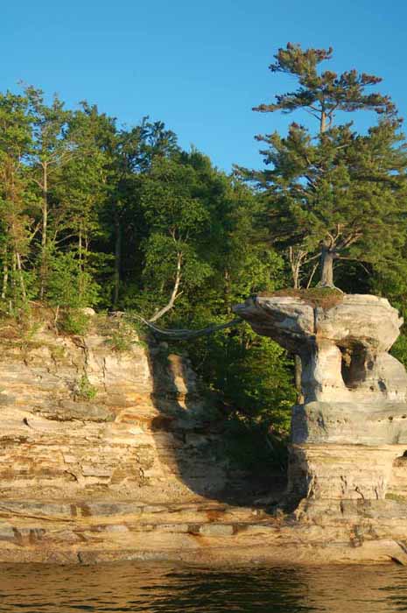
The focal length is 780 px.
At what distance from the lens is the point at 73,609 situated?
16797mm

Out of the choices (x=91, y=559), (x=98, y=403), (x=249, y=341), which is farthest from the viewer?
(x=249, y=341)

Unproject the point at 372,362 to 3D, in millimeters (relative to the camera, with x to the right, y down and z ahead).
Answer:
(5698, 1875, 26156)

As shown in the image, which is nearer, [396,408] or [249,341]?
[396,408]

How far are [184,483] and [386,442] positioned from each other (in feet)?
25.1

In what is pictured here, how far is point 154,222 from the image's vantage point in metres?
34.8

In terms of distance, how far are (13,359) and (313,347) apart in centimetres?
1084

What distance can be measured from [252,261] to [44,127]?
10.7 metres

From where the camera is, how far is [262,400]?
31031 mm

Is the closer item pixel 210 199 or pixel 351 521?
pixel 351 521

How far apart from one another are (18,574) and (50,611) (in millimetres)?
4044

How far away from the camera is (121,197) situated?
37.1 metres

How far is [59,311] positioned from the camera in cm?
2962

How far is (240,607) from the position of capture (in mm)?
17453

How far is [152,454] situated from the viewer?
28.5 m

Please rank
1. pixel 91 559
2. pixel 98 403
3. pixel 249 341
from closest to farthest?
1. pixel 91 559
2. pixel 98 403
3. pixel 249 341

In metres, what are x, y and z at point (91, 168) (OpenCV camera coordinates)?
(-4.95, -6.09, 34.28)

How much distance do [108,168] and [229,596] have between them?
83.8ft

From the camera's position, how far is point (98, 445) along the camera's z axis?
90.6 feet

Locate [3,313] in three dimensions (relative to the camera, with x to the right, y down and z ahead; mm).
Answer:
(-7499, 247, 29141)

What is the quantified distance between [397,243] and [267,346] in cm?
668

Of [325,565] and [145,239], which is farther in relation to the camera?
[145,239]

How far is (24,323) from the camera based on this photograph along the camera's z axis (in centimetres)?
2873
